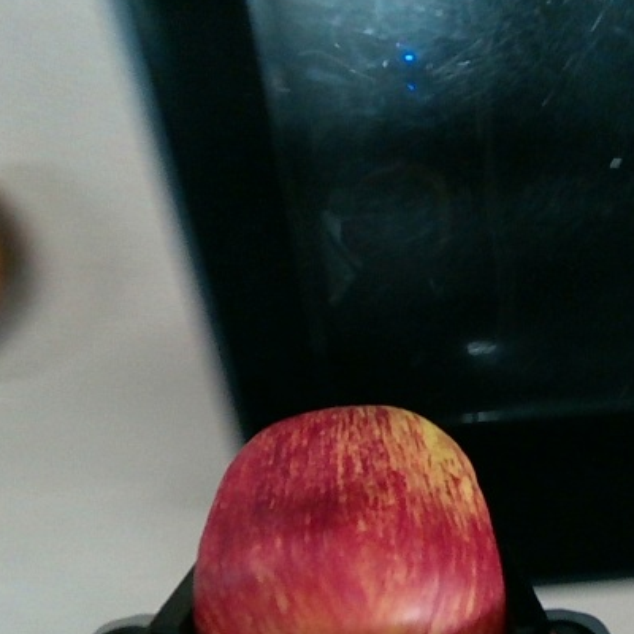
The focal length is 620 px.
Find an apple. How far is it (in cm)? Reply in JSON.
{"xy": [351, 576], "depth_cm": 11.8}
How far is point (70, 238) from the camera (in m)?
0.272
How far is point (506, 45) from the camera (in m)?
0.233
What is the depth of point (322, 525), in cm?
12.6
